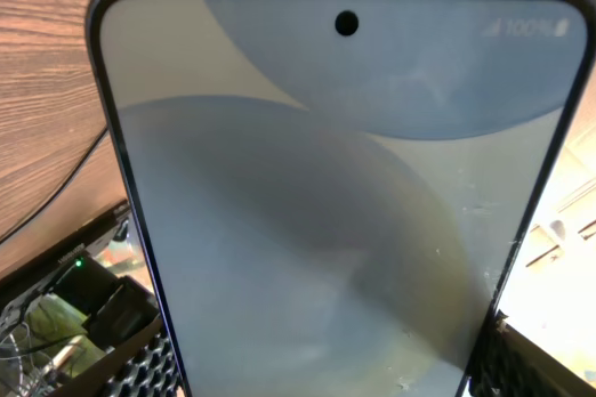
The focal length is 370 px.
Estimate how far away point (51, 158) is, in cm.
32.8
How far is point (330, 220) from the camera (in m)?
0.07
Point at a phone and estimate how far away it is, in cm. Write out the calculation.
Position in the image: (332, 229)
Edge pixels: (133, 205), (532, 205)
Apparent size = 532 - 133 = 399 px
Real size ≈ 7.7 cm
Depth = focal length * real size / apparent size = 370 * 7.7 / 399 = 7.1 cm
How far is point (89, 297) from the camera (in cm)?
46.4
